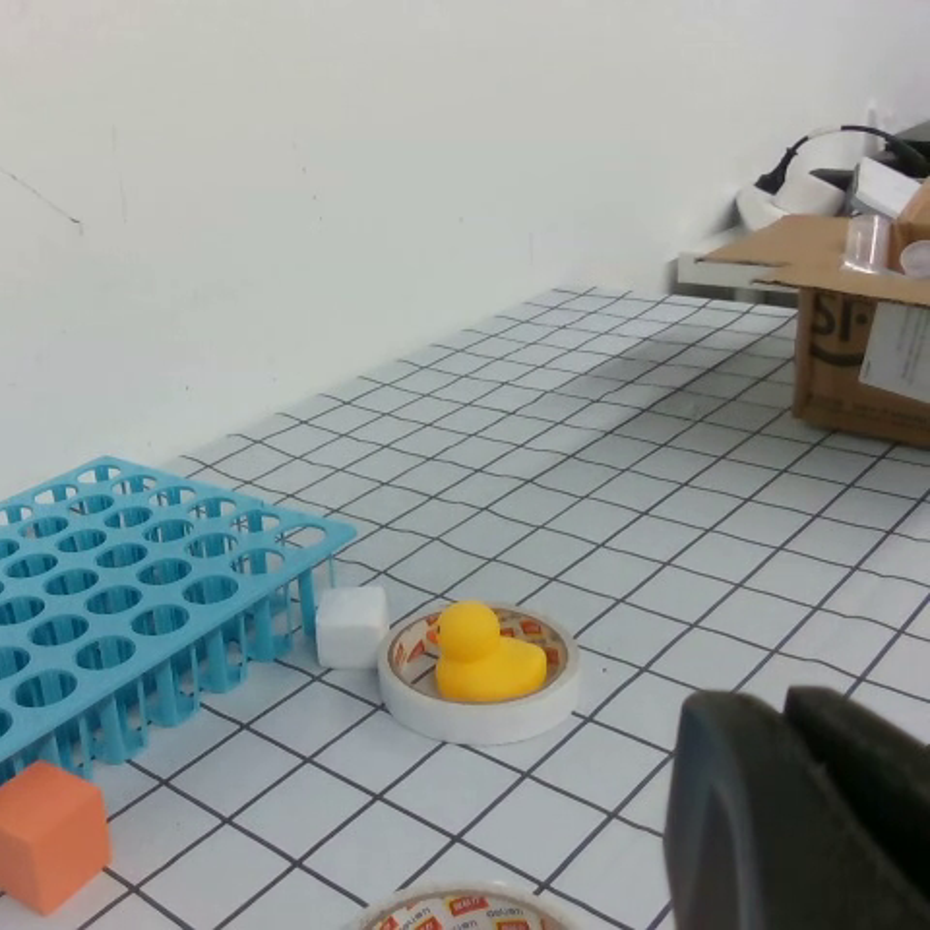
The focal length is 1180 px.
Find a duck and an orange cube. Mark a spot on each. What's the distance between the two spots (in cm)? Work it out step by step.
Duck: at (485, 667), depth ≈ 52.6 cm
Orange cube: at (41, 828), depth ≈ 43.4 cm
Offset across the image ≈ 18.1 cm
Depth offset = 52.6 - 43.4 = 9.2 cm
Straight-line distance = sqrt(offset across the image^2 + depth offset^2) = sqrt(18.1^2 + 9.2^2) = 20.3 cm
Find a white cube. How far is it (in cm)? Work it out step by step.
Location: (351, 624)
Edges: (352, 588), (352, 667)
Size in pixels = 667 - 588 = 79 px
True size ≈ 3.9 cm
Depth = focal length * true size / size in pixels = 1180 * 3.9 / 79 = 58.3 cm
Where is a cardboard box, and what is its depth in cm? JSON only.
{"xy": [803, 247], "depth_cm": 81.4}
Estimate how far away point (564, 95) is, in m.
1.087
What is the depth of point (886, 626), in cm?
57.3
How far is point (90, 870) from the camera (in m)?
0.454
